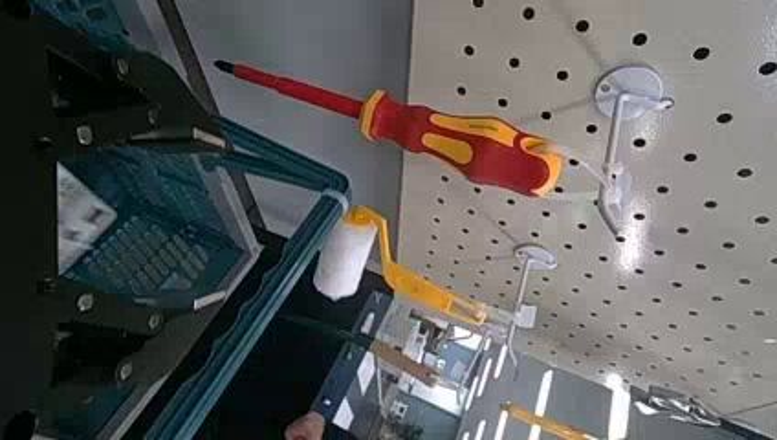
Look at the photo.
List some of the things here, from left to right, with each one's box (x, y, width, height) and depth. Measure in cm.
- red and yellow screwdriver: [214, 60, 349, 136]; 18.3 cm
- wooden-handled tool: [282, 315, 156, 72]; 47.1 cm
- yellow paint roller: [313, 207, 174, 119]; 34.9 cm
- yellow-handled tool: [345, 207, 142, 119]; 34.1 cm
- white metal pegboard hook: [508, 244, 51, 123]; 35.9 cm
- white metal pegboard hook: [594, 66, 80, 170]; 21.9 cm

